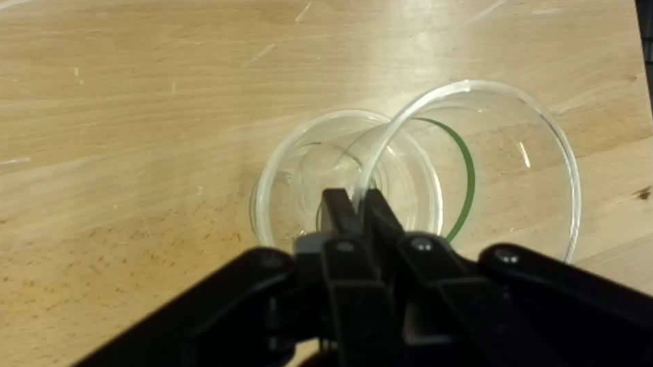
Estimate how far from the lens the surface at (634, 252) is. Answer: Approx. 45 cm
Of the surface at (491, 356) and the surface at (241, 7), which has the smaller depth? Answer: The surface at (491, 356)
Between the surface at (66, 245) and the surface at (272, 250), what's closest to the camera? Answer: The surface at (272, 250)
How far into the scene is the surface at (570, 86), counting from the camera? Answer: Approx. 43 cm
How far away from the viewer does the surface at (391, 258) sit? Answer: Approx. 14 cm
